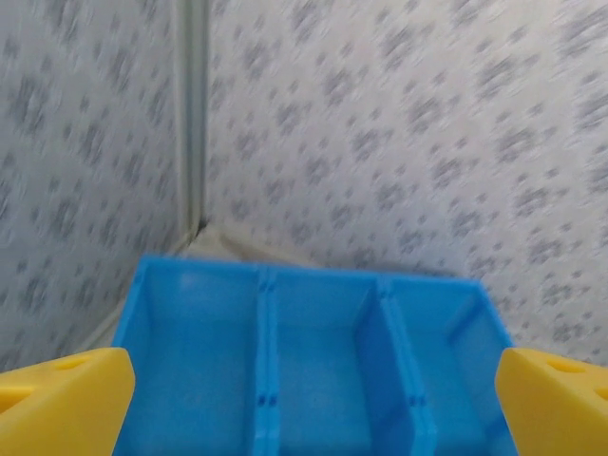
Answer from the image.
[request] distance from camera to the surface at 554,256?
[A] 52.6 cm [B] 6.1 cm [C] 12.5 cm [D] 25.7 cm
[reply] [A] 52.6 cm
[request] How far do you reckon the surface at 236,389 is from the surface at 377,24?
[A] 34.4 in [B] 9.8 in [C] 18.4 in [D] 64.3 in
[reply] [C] 18.4 in
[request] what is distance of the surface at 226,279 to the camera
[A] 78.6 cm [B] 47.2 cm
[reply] [B] 47.2 cm
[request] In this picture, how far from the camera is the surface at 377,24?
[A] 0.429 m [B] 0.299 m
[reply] [A] 0.429 m
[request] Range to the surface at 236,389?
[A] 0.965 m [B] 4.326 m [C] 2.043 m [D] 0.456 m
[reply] [D] 0.456 m
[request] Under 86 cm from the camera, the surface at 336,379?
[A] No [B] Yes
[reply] [B] Yes
